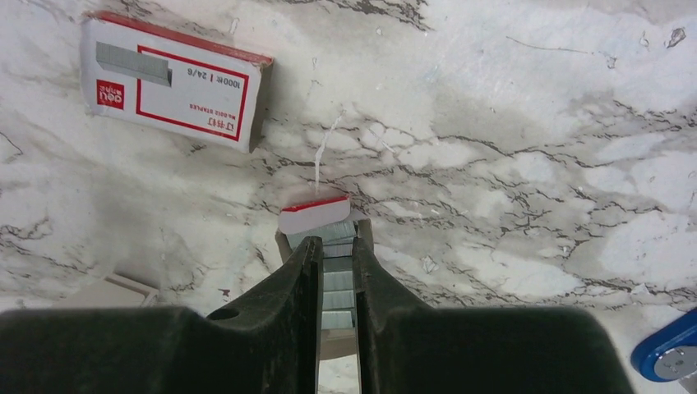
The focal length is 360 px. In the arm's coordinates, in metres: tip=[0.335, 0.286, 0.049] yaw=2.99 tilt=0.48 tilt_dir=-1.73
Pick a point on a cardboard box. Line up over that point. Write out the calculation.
Cardboard box: at (168, 81)
Going straight down, the gripper lands at: (338, 232)
Gap right in the image ≈ -0.065 m
Gap up in the image ≈ 0.065 m
Image right, in the arm's axes = (cos(yaw), sin(yaw)) = (cos(2.99), sin(2.99)) = (-0.989, 0.151)
Image up, in the arm's axes = (-sin(yaw), cos(yaw)) = (-0.151, -0.989)
Move = gap right × image right + gap up × image up = -0.065 × (-0.989, 0.151) + 0.065 × (-0.151, -0.989) = (0.054, -0.074) m
Target = tip + move = (0.335, 0.286) + (0.054, -0.074) = (0.389, 0.212) m
Distance to move = √(0.054² + (-0.074)²) = 0.092 m
Lined up to begin with (within 0.02 m)? 0.092 ≥ 0.02, so no
